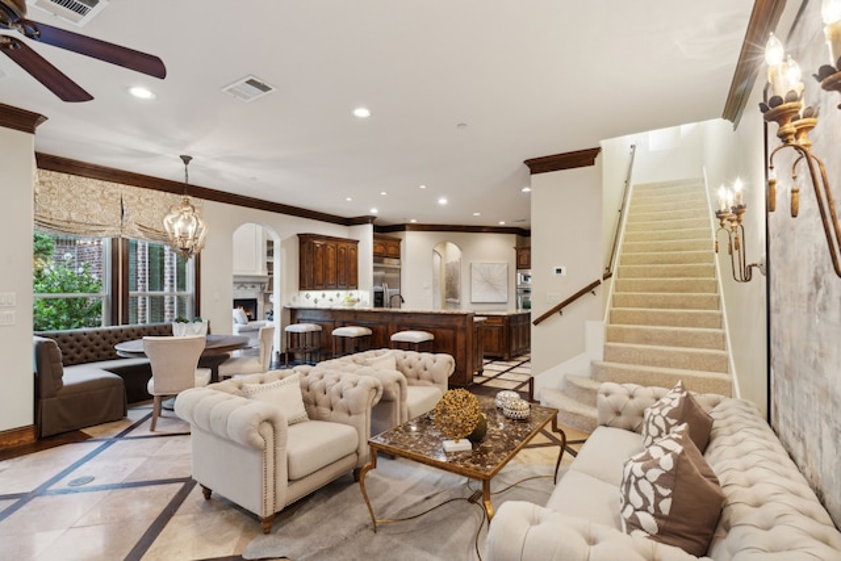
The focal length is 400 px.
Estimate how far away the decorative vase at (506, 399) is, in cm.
276.0
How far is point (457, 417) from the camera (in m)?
2.164
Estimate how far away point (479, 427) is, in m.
2.248
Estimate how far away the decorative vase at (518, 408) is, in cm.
265.2
